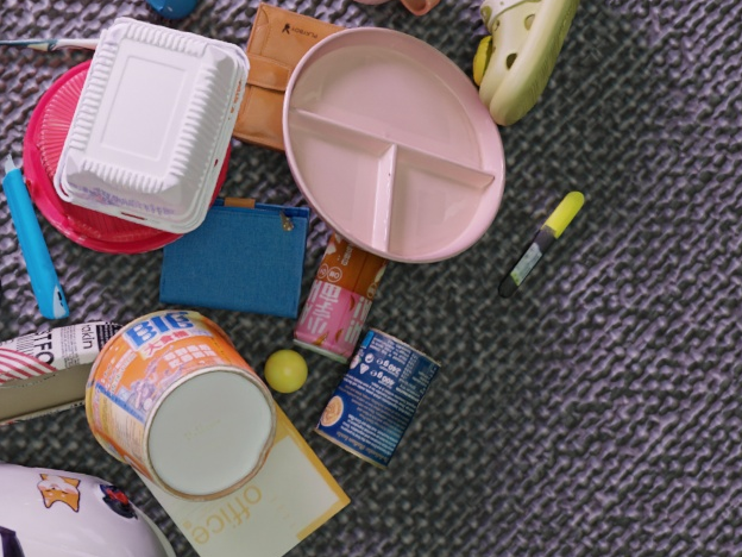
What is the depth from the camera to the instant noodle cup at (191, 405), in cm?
93.5
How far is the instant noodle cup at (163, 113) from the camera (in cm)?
92.1
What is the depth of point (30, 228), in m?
1.001
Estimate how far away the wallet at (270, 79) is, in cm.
102.9
